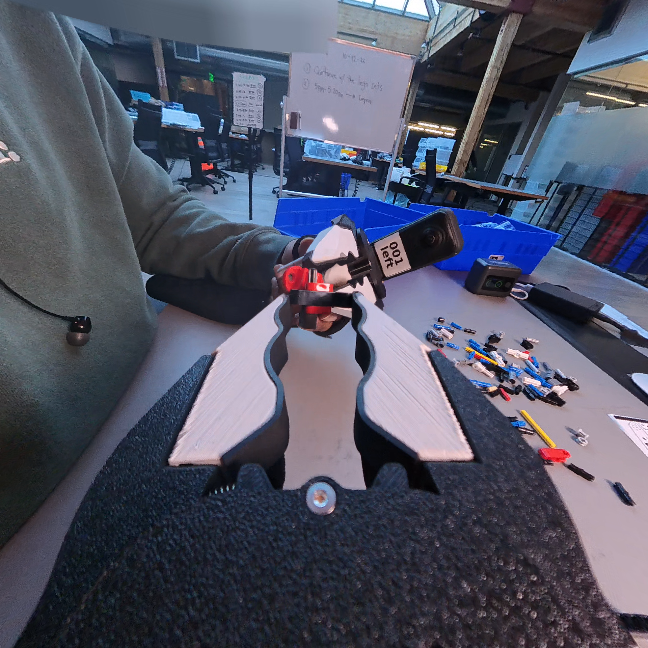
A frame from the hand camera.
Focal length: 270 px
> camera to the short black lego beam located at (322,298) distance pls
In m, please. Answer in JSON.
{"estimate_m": 0.139}
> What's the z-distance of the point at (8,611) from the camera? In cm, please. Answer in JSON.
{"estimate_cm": 12.5}
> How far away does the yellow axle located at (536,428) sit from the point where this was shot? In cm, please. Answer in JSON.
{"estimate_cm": 25.6}
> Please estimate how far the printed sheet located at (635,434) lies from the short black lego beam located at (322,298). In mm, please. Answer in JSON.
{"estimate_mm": 358}
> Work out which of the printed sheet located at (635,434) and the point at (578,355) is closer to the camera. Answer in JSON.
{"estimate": "printed sheet located at (635,434)"}
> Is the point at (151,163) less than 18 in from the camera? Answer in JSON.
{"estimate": true}
